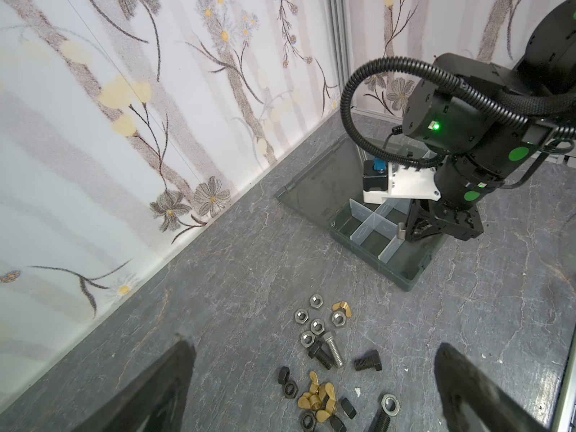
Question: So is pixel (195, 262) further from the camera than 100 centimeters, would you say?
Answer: No

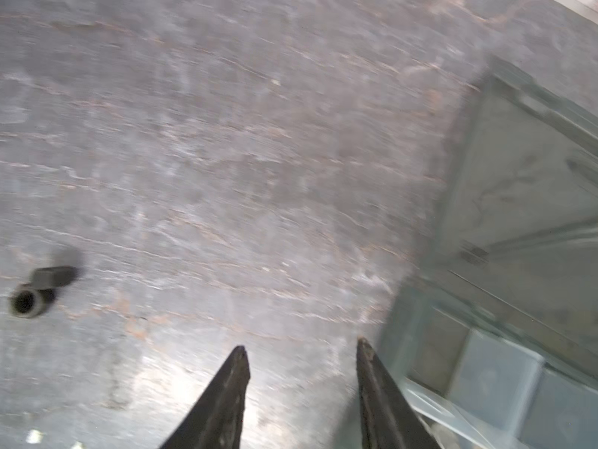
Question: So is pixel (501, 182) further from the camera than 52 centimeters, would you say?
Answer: No

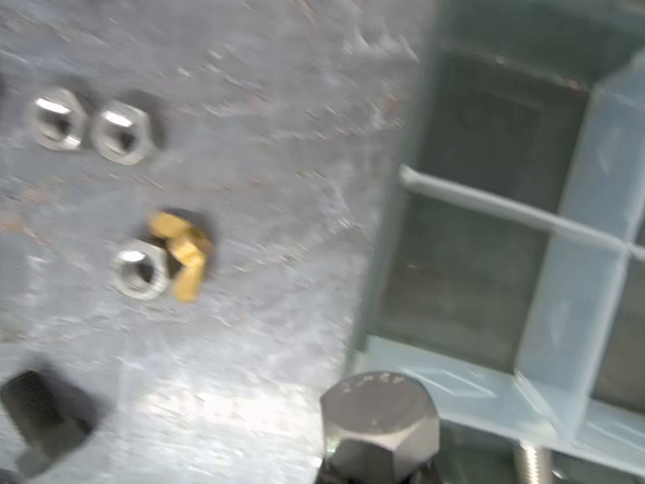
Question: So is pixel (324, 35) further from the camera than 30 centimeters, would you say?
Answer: No

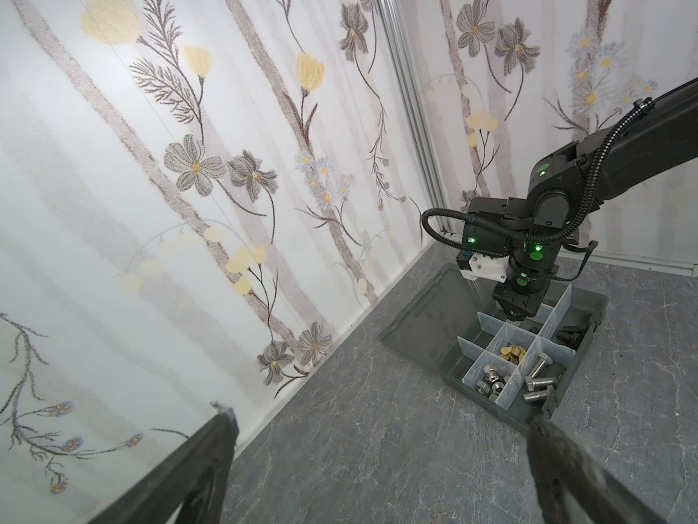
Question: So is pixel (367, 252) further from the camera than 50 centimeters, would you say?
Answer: Yes

